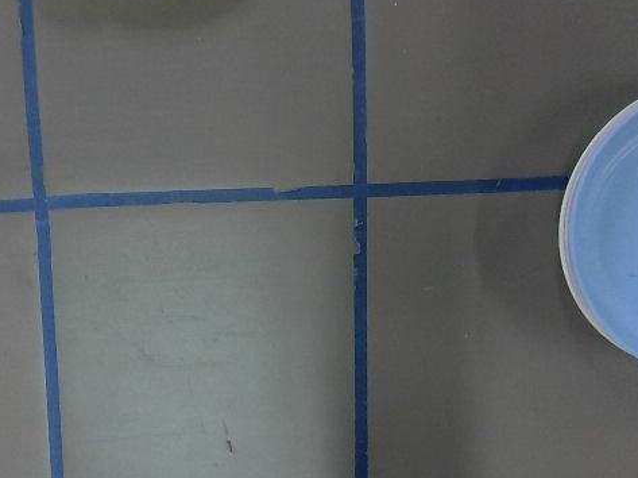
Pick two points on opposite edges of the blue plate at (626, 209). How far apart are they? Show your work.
True size: about 16.9 cm
Edges: (625, 110), (625, 350)
Size in the image = 350 - 110 = 240 px
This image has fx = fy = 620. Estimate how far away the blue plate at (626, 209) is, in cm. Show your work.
Depth = focal length * true size / size in the image = 620 * 16.9 / 240 = 43.7 cm
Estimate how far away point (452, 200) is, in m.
0.46
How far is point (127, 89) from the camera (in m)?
0.46
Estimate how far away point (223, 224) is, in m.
0.47
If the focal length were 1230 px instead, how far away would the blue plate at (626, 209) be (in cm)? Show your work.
Depth = focal length * true size / size in the image = 1230 * 16.9 / 240 = 86.6 cm
